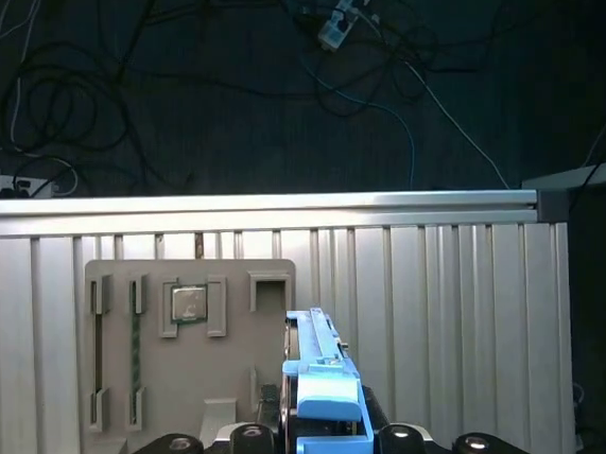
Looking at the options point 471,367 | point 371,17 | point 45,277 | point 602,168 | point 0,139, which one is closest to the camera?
point 45,277

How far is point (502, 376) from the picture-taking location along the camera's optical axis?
468 mm

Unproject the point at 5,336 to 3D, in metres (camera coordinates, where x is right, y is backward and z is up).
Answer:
(-0.291, -0.399, -0.107)

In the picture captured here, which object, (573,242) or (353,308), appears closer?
(353,308)

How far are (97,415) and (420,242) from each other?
0.369m

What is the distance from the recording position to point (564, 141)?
1432 mm

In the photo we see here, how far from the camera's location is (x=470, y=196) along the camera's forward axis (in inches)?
18.52

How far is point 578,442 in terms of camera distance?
4.534 ft

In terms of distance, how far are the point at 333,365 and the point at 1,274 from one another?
408 mm

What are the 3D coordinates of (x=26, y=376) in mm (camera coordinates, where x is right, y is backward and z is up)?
(-273, -400, -147)

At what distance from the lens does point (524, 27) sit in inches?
55.89

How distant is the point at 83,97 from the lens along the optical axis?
3.989 feet

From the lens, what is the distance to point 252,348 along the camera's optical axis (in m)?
0.419

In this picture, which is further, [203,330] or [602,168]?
[602,168]

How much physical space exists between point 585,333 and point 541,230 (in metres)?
1.202

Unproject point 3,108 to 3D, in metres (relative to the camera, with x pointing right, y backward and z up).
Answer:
(-0.860, -1.192, 0.340)

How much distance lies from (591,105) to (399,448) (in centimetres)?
172.3

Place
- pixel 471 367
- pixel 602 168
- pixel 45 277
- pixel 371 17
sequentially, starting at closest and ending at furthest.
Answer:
pixel 45 277
pixel 471 367
pixel 602 168
pixel 371 17

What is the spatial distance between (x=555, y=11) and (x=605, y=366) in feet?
4.000

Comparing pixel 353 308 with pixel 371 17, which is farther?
pixel 371 17

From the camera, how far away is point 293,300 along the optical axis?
0.428 metres

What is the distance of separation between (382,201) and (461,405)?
24.4cm

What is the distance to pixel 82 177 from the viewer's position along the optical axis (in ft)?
3.965
